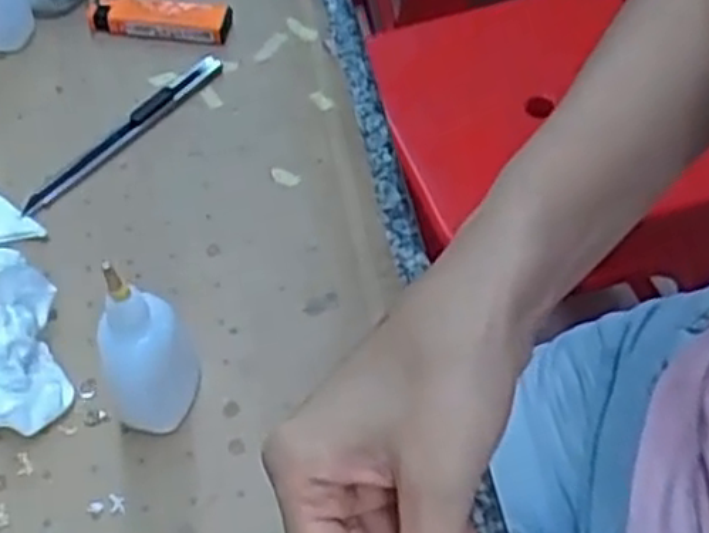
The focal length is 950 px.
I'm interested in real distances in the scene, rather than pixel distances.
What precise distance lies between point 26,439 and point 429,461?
200 mm

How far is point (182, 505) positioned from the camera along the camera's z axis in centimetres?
38.4

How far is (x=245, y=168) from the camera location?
1.581 ft

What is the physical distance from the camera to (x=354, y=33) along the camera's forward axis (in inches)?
21.94

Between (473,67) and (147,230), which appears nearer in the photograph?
(147,230)

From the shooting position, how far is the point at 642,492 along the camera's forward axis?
17.38 inches

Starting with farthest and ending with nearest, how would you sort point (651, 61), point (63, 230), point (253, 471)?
point (63, 230), point (253, 471), point (651, 61)

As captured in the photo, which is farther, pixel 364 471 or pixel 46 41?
pixel 46 41

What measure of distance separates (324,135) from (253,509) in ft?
0.66

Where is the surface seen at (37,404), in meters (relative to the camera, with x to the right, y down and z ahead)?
(-0.133, 0.058, 0.393)

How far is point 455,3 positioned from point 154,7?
88.0 cm

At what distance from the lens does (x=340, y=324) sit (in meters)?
0.43

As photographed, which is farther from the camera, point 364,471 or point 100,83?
point 100,83

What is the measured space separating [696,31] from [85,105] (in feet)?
1.04

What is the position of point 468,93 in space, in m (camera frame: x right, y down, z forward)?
(0.122, -0.187, 1.032)

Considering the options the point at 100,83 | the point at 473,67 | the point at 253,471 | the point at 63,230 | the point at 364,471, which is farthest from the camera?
the point at 473,67

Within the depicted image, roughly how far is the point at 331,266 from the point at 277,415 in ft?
0.27

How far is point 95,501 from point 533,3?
0.76 metres

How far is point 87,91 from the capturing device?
1.709ft

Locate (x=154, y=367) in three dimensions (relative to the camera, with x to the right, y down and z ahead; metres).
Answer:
(-0.078, 0.039, 0.367)

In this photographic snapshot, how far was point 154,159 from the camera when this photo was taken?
0.48 meters

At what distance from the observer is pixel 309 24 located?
0.54 meters

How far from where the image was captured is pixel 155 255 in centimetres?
45.0
